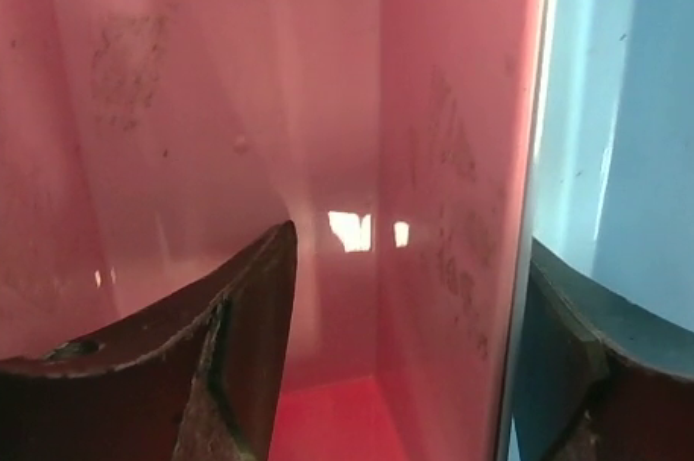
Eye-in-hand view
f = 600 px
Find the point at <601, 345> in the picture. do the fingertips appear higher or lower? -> The fingertips are higher in the picture.
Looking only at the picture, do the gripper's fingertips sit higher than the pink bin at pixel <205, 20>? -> No.
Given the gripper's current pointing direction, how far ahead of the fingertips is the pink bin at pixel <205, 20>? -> Looks like 0.9 inches.
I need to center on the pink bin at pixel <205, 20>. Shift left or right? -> It's left for the pink bin at pixel <205, 20>.
